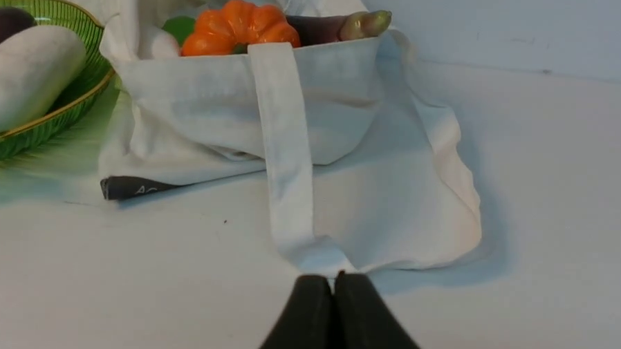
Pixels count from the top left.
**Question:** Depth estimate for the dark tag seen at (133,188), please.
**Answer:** It's roughly 0.375 metres from the lens.

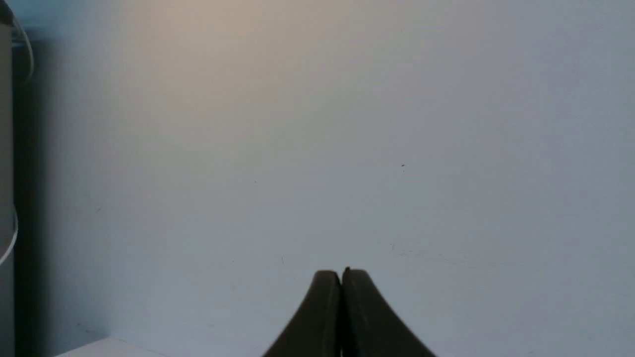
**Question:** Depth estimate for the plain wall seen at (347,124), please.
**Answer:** It's roughly 0.537 metres from the lens.

